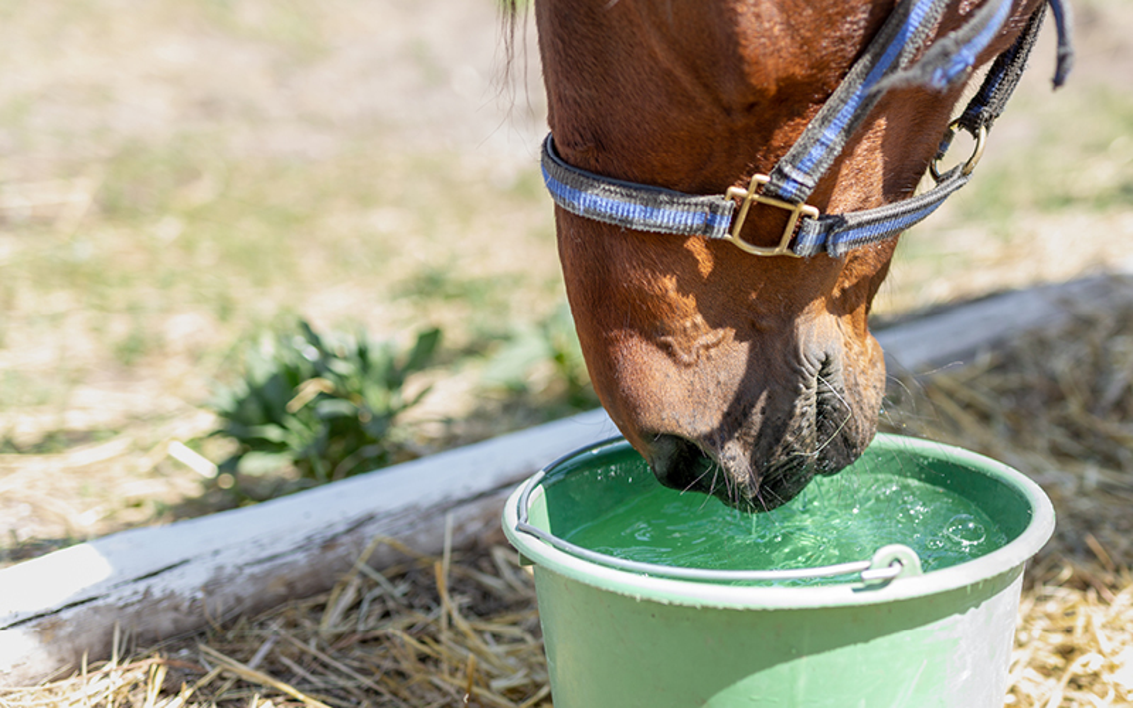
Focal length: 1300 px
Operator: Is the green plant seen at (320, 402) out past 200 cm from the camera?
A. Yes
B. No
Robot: B
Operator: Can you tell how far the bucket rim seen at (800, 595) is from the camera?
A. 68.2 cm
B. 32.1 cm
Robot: A
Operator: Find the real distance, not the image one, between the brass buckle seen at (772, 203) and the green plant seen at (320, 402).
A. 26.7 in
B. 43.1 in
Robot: A
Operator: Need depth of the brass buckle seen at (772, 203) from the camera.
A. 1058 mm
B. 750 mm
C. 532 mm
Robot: B
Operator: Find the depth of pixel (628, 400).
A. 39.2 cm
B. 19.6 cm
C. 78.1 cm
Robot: C
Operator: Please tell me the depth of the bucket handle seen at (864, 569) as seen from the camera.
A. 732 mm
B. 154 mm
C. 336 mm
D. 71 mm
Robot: A
